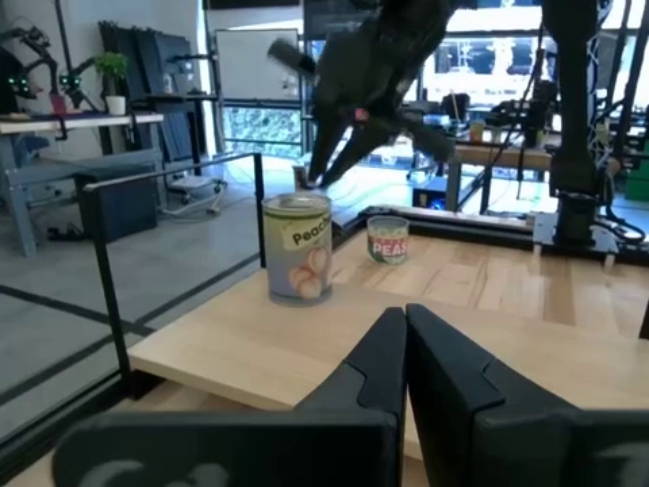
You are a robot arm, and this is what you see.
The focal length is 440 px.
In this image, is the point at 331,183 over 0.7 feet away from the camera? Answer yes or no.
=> yes
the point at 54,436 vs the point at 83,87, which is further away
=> the point at 83,87
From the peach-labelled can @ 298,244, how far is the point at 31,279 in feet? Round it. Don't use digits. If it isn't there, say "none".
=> nine feet
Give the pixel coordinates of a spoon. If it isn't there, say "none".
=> none
